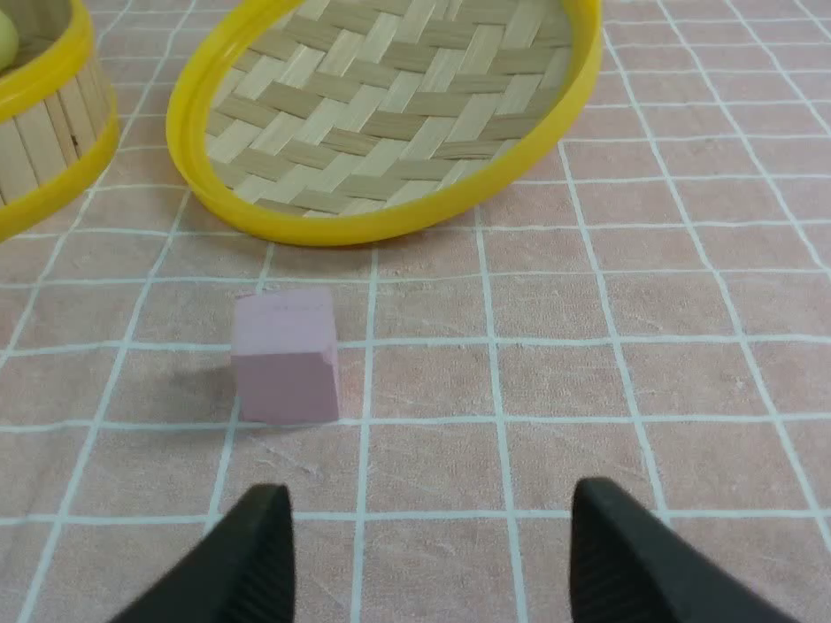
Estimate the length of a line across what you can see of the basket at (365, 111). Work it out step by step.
True size ≈ 20.8 cm
Opposite edges: (167, 123), (571, 123)
Size in pixels = 571 - 167 = 404 px
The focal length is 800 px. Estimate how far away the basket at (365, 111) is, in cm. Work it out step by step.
Distance from the camera = focal length × true size / size in pixels = 800 × 20.8 / 404 = 41.2 cm
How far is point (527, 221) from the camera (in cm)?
37.3
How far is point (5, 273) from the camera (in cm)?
35.8
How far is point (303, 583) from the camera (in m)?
0.237
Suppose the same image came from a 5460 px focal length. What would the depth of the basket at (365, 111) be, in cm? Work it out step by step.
Distance from the camera = focal length × true size / size in pixels = 5460 × 20.8 / 404 = 281.1 cm
